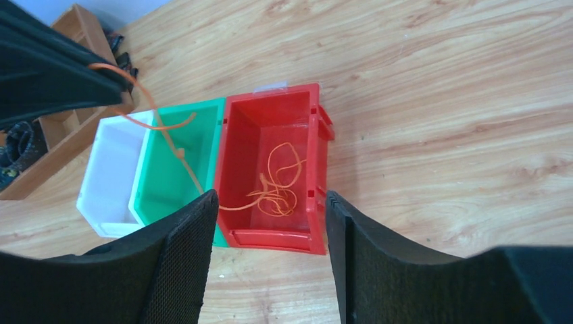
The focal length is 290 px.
Is the red bin at <237, 135> still farther away than 10 centimeters along the line the tool tip is pointing? True or false?

true

Looking at the image, is the red bin at <237, 135> situated on the gripper's left or right? Answer in a sentence.

For the red bin at <237, 135>, it's left.

